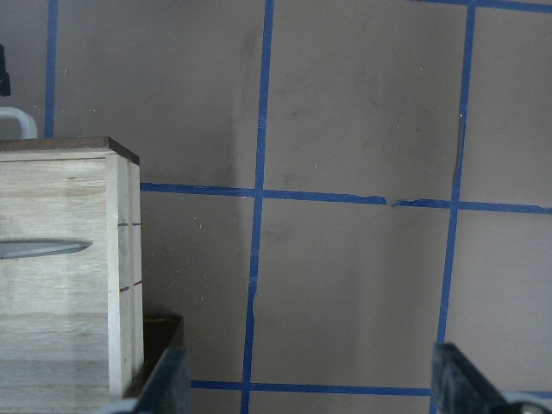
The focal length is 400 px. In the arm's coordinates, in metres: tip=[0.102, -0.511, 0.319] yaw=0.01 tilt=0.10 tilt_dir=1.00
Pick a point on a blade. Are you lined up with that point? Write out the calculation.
Blade: pixel (14, 249)
Spot straight below the gripper: (276, 250)
Offset right in the image ~ -0.233 m
Offset up in the image ~ 0.022 m
Image right, in the arm's axes = (cos(yaw), sin(yaw)) = (cos(0.01), sin(0.01)) = (1.000, 0.010)
Image up, in the arm's axes = (-sin(yaw), cos(yaw)) = (-0.010, 1.000)
Move = offset right * image right + offset up * image up = -0.233 * (1.000, 0.010) + 0.022 * (-0.010, 1.000) = (-0.233, 0.020) m
New position = tip + move = (0.102, -0.511) + (-0.233, 0.020) = (-0.131, -0.491) m
Distance to move = sqrt((-0.233)**2 + 0.020**2) = 0.234 m
Lined up (within 0.02 m)? 0.234 >= 0.02, so no
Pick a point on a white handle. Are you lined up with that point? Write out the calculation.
White handle: pixel (28, 124)
Spot straight below the gripper: (276, 250)
Offset right in the image ~ -0.208 m
Offset up in the image ~ 0.127 m
Image right, in the arm's axes = (cos(yaw), sin(yaw)) = (cos(0.01), sin(0.01)) = (1.000, 0.010)
Image up, in the arm's axes = (-sin(yaw), cos(yaw)) = (-0.010, 1.000)
Move = offset right * image right + offset up * image up = -0.208 * (1.000, 0.010) + 0.127 * (-0.010, 1.000) = (-0.209, 0.125) m
New position = tip + move = (0.102, -0.511) + (-0.209, 0.125) = (-0.107, -0.386) m
Distance to move = sqrt((-0.209)**2 + 0.125**2) = 0.244 m
Lined up (within 0.02 m)? 0.244 >= 0.02, so no
